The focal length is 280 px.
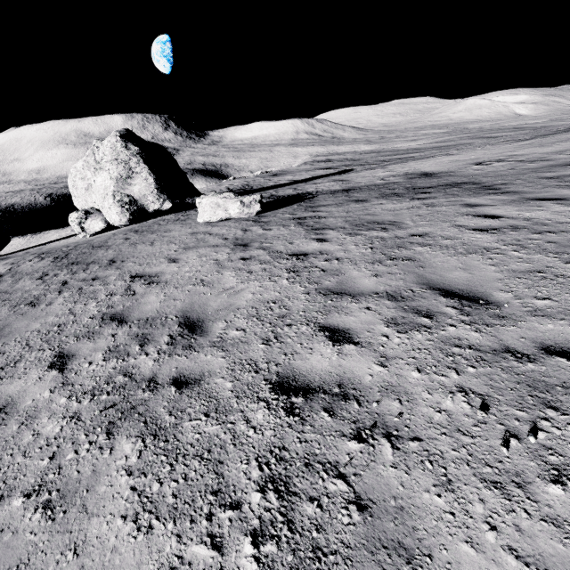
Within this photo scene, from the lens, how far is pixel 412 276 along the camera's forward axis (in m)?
4.88

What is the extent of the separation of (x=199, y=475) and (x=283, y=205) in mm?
13067

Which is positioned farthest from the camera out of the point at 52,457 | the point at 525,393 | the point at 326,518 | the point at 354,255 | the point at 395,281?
the point at 354,255

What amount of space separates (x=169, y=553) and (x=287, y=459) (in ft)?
3.24

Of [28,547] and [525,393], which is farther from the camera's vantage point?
[525,393]

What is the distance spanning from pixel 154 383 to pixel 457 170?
52.5 feet

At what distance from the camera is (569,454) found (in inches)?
81.8

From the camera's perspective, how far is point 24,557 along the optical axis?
6.72 ft

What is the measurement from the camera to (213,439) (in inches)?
105

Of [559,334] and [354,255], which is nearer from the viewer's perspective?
[559,334]

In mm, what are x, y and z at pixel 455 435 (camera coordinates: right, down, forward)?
(1399, 1231, 2338)

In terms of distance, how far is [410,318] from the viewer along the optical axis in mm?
3840

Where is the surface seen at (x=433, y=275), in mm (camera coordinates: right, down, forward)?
(2492, -157, 4789)

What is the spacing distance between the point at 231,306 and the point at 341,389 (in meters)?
2.63

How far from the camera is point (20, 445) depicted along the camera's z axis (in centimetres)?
295

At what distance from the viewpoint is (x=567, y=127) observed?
20.6 meters

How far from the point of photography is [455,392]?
8.86ft

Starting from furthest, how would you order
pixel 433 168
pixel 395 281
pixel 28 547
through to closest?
pixel 433 168
pixel 395 281
pixel 28 547

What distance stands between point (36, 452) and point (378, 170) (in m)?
24.4

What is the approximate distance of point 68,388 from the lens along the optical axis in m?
3.66

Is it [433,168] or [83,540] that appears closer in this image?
[83,540]

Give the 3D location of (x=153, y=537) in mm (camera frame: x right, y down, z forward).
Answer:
(-935, 1798, 2029)

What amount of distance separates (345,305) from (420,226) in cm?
406
